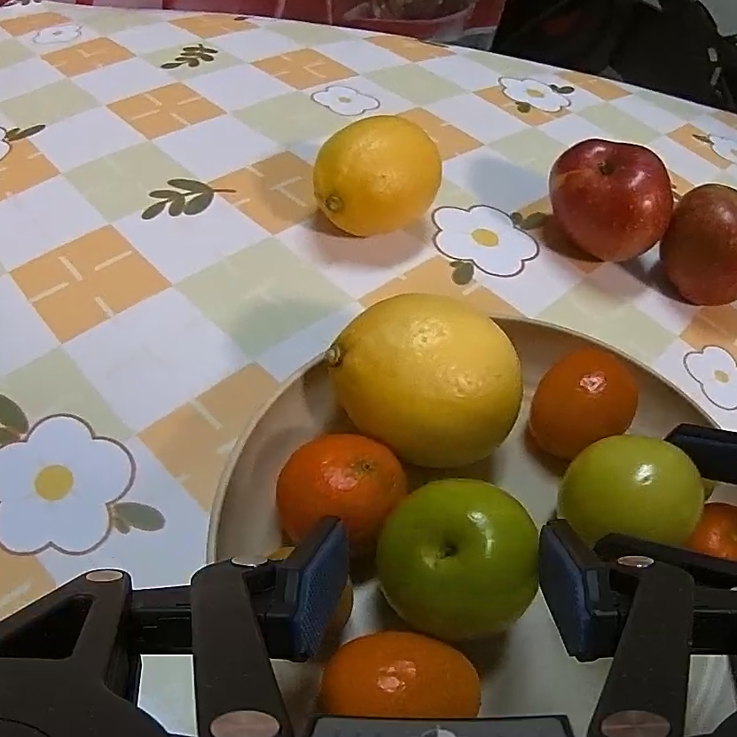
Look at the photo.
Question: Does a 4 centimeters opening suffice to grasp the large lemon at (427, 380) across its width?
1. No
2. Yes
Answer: 1

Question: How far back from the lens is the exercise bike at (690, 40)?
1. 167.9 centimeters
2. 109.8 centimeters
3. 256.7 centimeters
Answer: 2

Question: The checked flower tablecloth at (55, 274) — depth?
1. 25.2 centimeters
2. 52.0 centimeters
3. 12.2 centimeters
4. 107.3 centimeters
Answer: 1

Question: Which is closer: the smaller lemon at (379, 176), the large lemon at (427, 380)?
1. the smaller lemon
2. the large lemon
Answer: 2

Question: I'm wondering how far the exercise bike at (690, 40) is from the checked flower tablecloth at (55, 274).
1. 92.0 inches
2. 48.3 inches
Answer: 2

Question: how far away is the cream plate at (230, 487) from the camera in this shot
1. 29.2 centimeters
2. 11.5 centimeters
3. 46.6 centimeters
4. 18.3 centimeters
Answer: 4

